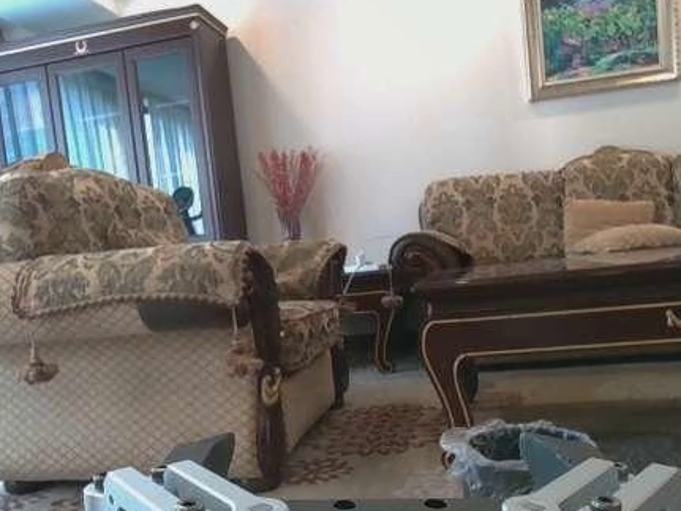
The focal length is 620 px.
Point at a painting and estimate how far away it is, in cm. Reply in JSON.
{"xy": [602, 26], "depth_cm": 343.0}
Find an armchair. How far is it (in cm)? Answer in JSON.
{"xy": [125, 342], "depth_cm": 168.3}
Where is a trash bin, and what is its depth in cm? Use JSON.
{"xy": [504, 467], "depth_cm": 94.3}
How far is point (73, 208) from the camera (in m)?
1.878
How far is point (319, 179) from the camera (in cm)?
386.2
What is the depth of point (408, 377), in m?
2.914
